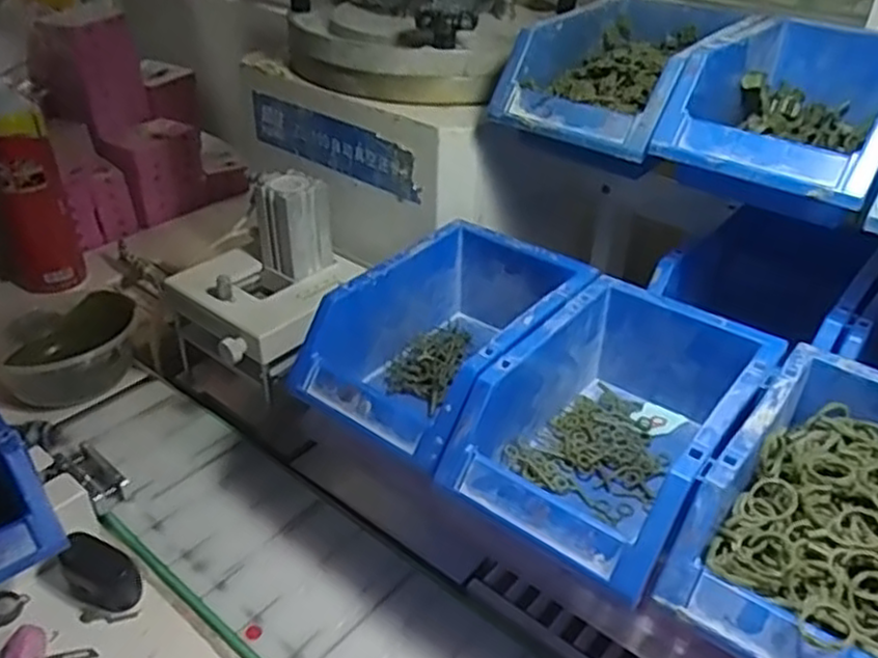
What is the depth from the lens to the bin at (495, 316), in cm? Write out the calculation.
Edge pixels: (288, 386), (598, 273)
Actual span across the line of sight ≈ 21.9 cm
Apparent span = √((598 − 288)² + (386 − 273)²) = 330 px
Focal length ≈ 750 px
Distance from the camera = focal length × actual span ÷ apparent span = 750 × 21.9 ÷ 330 = 49.8 cm
